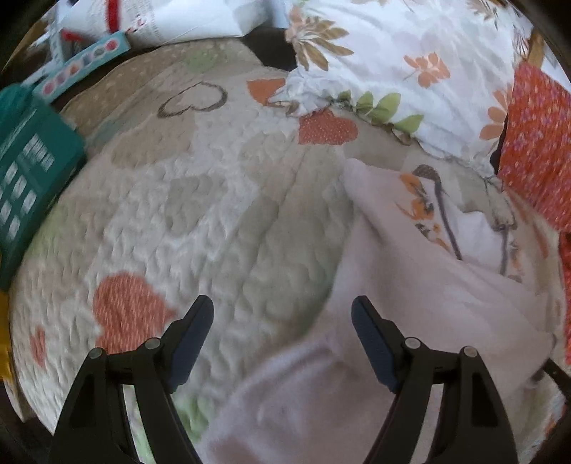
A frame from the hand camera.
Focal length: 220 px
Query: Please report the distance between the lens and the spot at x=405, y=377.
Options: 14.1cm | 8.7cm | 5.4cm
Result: 5.4cm
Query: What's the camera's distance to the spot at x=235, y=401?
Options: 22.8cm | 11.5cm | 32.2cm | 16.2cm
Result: 11.5cm
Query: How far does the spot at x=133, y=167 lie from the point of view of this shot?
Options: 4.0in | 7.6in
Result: 7.6in
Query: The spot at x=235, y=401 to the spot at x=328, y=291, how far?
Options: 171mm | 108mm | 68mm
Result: 108mm
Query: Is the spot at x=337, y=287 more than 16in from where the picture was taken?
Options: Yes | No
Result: No
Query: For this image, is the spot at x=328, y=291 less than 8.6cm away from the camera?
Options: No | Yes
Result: No
